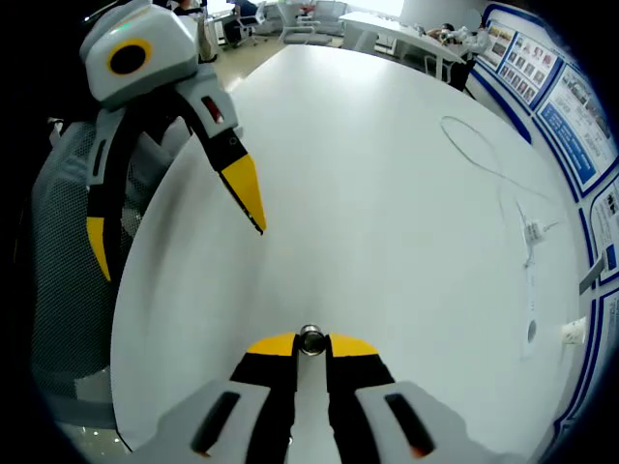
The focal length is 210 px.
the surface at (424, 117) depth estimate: 28.6 centimeters
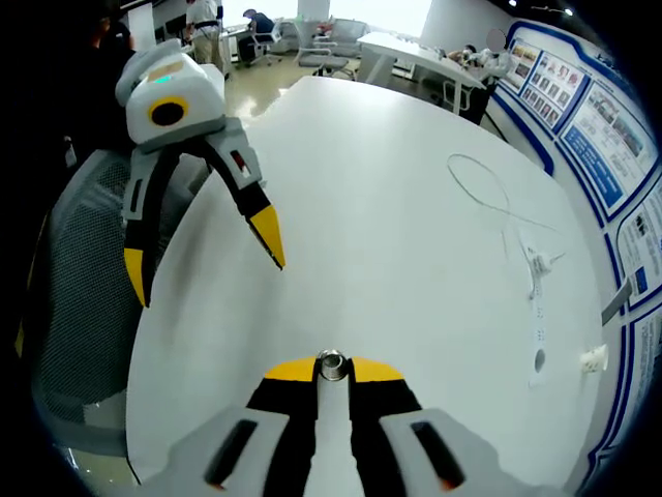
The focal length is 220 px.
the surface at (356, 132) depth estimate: 36.7 centimeters
